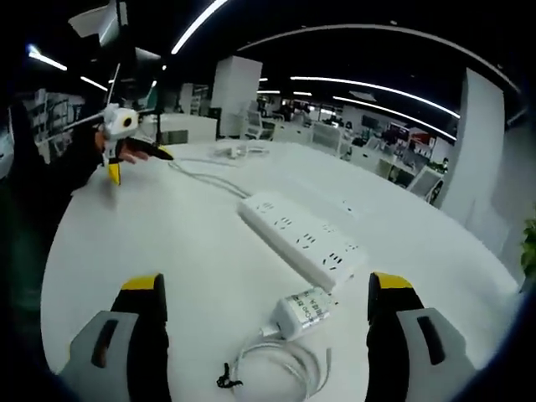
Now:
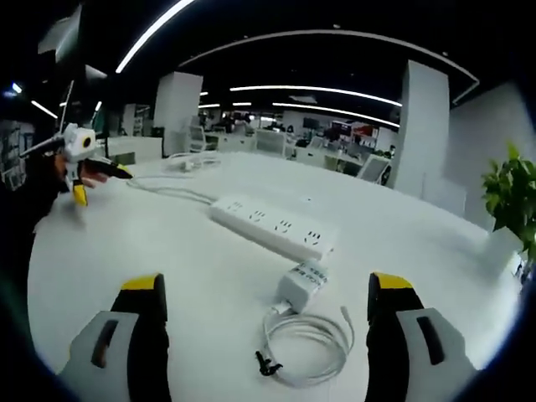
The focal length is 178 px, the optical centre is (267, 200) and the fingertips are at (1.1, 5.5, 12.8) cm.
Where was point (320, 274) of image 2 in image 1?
[319, 309]
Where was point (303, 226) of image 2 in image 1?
[327, 245]
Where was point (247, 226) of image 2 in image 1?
[270, 232]
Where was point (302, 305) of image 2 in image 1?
[290, 334]
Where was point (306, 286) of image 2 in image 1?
[297, 318]
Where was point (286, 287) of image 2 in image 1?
[279, 313]
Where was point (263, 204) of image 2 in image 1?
[294, 210]
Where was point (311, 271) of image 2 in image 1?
[311, 304]
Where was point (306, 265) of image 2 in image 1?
[310, 295]
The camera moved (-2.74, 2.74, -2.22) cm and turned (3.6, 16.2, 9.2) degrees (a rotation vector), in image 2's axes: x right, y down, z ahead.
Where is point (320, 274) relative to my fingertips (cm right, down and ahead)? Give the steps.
In image 1: (319, 309)
Lens distortion: too large to triangulate
Depth by eye ≈ 15.4 cm
Right of the camera ≈ 5.1 cm
Down from the camera ≈ 7.1 cm
Offset = (right, down, depth) - fingertips = (5.1, 7.1, 15.4) - (1.1, 5.5, 12.8) = (4.0, 1.6, 2.6) cm
Would the fingertips close on that exact spot? no
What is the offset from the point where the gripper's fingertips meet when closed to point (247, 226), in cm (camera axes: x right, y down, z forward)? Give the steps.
In image 1: (270, 232)
Lens distortion: small
Corrected for the turn = (270, 232) rotated by (-3.6, -16.2, -9.2) degrees = (225, 248)
Disparity in x = 225 - 247 = -22 px
Pixels from centre = 225 - 267 = -42 px
Depth = (focal length · move right - pixels from centre · move ahead) / disparity = (178 · (-2.74) - (-42) · (-2.22)) / (-22) = (-487.72 - 93.24) / (-22) = -580.96 / (-22) = 26.4 cm
Right of the camera = (x - centre x) · depth / focal length = (247 - 267) · 26.4 / 178 = -3.0 cm
Down from the camera = (y - centre y) · depth / focal length = (226 - 200) · 26.4 / 178 = 3.9 cm
Offset = (right, down, depth) - fingertips = (-3.0, 3.9, 26.4) - (1.1, 5.5, 12.8) = (-4.1, -1.6, 13.6) cm
Would the fingertips close on that exact spot? no
